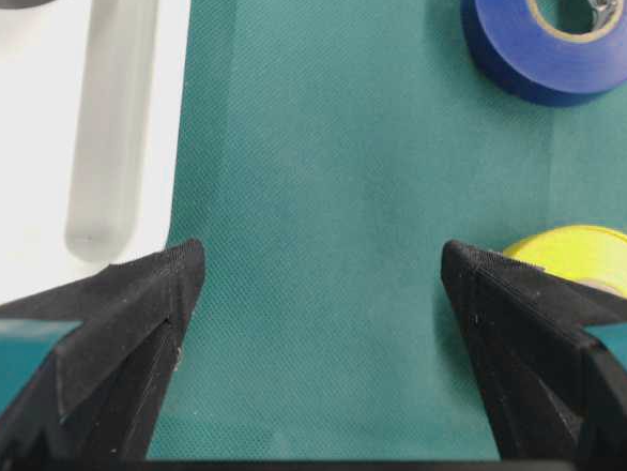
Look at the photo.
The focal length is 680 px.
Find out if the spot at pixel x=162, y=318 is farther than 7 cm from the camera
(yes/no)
Yes.
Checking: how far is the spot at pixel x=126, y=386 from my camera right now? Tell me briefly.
Somewhere near 13.4 cm.
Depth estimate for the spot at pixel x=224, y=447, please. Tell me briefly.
Maybe 23.6 cm.
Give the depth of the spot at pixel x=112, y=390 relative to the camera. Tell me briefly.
Close to 13.4 cm.
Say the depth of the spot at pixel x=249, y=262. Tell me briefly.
About 24.3 cm from the camera.
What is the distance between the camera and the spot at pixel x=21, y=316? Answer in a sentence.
It's roughly 10.8 cm from the lens.
